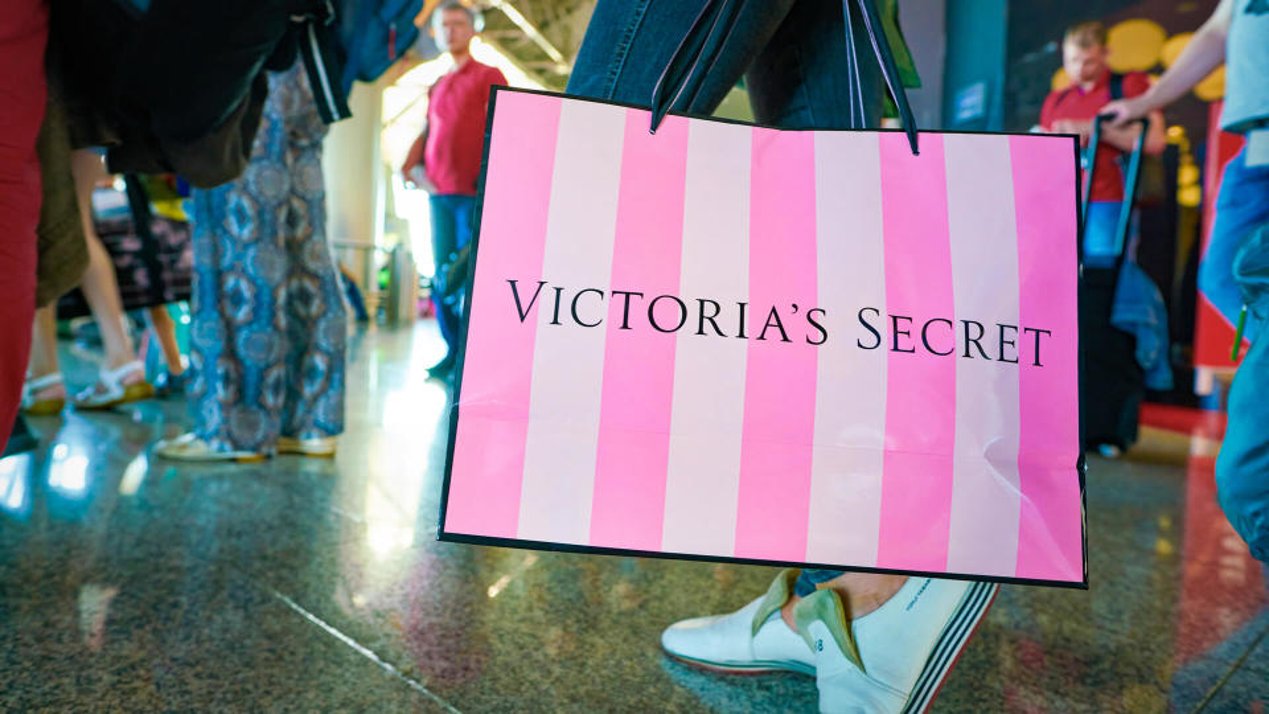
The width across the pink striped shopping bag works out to 1.1 feet.
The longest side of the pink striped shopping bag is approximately 1.6 feet.
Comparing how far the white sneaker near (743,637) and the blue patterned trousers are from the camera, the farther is the blue patterned trousers.
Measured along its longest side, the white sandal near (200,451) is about 0.7 feet.
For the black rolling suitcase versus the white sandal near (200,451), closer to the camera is the white sandal.
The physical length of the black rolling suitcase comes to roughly 2.9 feet.
